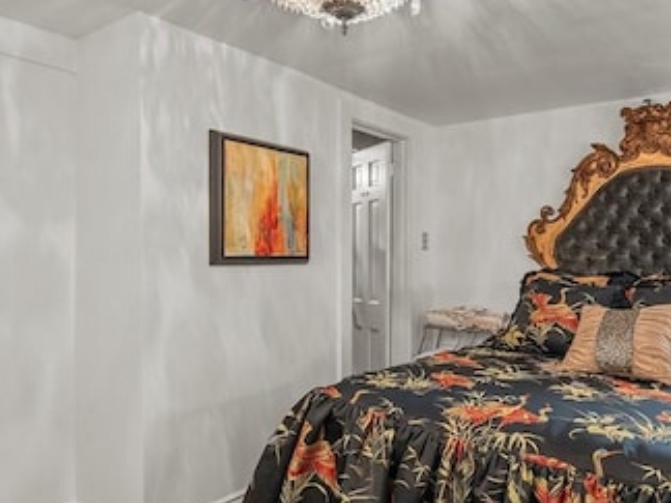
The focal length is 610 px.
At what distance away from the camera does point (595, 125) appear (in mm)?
3493

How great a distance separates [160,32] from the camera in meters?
2.67

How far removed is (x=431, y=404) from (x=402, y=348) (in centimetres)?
227

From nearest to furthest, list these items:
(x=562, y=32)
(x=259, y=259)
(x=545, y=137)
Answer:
(x=562, y=32) < (x=259, y=259) < (x=545, y=137)

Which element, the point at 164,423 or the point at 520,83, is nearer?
the point at 164,423

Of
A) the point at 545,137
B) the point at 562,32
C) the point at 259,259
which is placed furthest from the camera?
the point at 545,137

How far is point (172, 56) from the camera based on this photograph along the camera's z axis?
271cm

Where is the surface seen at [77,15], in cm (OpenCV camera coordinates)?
(-102, -96, 266)

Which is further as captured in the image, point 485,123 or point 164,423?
point 485,123

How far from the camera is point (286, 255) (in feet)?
10.3

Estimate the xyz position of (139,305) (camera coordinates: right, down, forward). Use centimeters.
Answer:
(-77, 22, 260)

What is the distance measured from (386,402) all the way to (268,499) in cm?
52

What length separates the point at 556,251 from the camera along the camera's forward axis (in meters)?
3.45

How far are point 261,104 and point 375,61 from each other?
0.60 m

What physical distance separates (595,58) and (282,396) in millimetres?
2291

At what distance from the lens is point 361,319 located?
174 inches

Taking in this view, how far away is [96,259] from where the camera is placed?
2818 millimetres

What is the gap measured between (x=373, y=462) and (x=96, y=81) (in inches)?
81.0

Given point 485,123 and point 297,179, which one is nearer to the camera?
point 297,179

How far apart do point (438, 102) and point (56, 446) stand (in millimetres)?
2687

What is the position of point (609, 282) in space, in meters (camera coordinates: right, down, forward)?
(1.33, 0.15, 2.76)

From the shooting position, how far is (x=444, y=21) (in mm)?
2507

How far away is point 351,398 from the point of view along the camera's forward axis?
2.00 meters
